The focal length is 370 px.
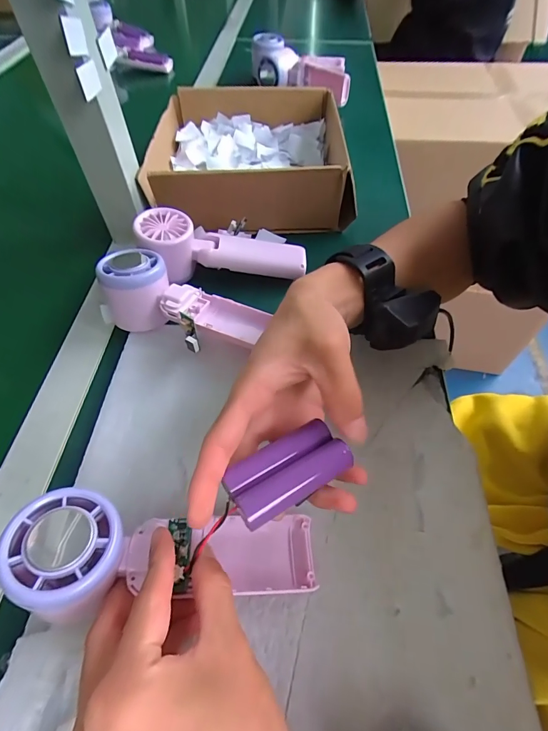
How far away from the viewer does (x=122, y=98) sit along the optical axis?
2.494ft

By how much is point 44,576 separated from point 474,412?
0.43 meters

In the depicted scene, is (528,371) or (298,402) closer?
(298,402)

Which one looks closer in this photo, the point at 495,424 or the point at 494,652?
the point at 494,652

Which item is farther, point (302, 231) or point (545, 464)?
point (302, 231)

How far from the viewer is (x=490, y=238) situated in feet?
0.97

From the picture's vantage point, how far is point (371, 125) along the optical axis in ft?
2.03

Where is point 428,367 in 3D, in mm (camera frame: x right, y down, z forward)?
(132, 1, 318)

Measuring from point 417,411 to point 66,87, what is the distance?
14.68 inches

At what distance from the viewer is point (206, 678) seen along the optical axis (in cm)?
15.2

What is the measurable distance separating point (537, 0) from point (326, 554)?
70.24 inches

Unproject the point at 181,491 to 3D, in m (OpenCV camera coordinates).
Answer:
(-0.064, 0.086, 0.255)

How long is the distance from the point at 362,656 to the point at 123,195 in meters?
0.42

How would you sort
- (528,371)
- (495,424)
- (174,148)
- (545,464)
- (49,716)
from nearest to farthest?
(49,716)
(545,464)
(495,424)
(174,148)
(528,371)

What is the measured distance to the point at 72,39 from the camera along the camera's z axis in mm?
267

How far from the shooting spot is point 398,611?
0.22 metres

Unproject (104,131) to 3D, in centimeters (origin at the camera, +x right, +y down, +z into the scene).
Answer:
(-14.6, -20.2, 32.1)

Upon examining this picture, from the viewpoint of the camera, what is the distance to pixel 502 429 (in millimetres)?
390

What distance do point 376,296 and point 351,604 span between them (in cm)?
20.6

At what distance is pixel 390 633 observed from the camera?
0.21 meters

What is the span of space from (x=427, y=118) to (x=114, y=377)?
36.22 inches

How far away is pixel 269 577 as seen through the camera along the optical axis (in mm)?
221

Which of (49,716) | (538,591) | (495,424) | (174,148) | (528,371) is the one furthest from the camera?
(528,371)
